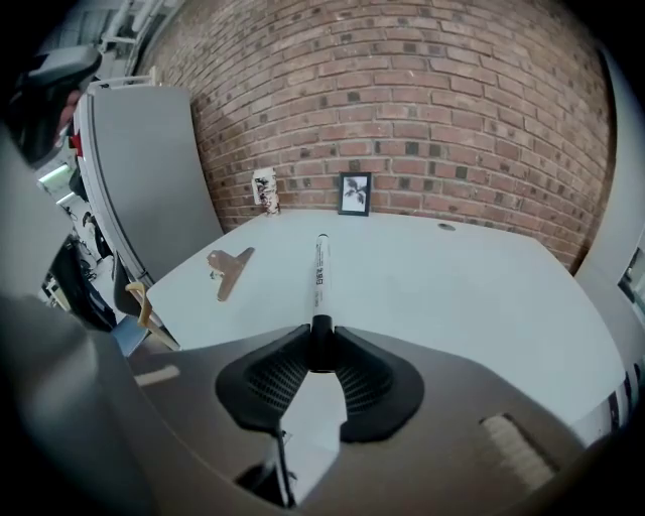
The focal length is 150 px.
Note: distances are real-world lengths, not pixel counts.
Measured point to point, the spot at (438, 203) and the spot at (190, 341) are 0.72 m apart.
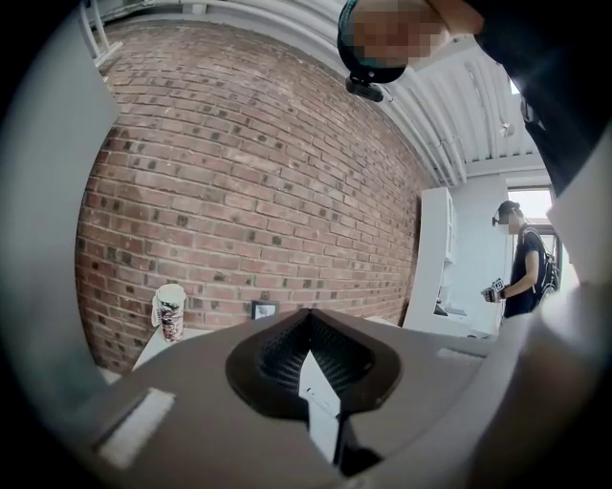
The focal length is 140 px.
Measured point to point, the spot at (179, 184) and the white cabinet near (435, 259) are 1.67 m apart.
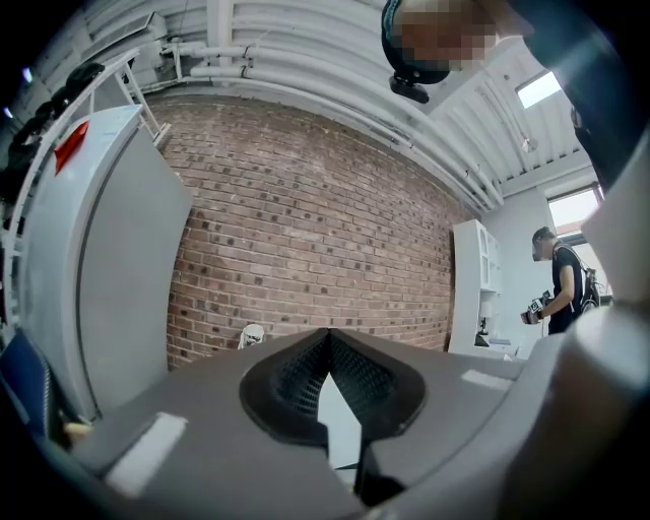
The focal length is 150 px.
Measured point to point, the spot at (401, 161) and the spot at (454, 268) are 1.17 m apart.
